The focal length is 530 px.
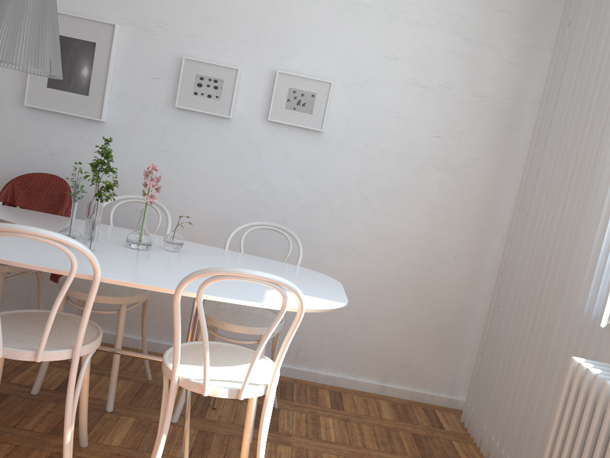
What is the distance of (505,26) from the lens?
9.51ft

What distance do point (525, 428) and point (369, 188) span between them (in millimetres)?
1444

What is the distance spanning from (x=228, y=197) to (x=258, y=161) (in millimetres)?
265

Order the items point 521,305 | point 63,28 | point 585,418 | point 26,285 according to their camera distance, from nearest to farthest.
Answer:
point 585,418, point 521,305, point 63,28, point 26,285

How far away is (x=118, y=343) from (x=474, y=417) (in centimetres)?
188

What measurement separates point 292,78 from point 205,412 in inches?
70.2

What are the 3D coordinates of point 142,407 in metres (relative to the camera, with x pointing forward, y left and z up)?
(2.45, 0.75, -0.78)

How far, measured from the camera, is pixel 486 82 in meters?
2.94

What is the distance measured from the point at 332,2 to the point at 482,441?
245cm

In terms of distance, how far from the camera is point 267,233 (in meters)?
3.04

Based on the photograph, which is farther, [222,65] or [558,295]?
[222,65]

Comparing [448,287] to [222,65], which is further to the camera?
[448,287]

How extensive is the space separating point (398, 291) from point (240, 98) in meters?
1.42

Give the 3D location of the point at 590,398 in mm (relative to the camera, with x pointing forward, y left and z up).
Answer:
(1660, -898, -502)

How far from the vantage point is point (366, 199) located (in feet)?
9.90

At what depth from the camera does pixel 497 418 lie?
2.58 metres

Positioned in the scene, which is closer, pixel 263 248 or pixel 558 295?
pixel 558 295

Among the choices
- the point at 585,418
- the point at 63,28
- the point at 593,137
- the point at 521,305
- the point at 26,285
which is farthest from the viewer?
the point at 26,285

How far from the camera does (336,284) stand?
2242 mm

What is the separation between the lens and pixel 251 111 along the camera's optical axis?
2943mm

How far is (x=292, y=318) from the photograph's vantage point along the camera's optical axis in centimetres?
310

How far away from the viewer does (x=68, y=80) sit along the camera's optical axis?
9.40 ft

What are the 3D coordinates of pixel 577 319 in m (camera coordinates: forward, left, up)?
(2.06, -1.06, -0.32)
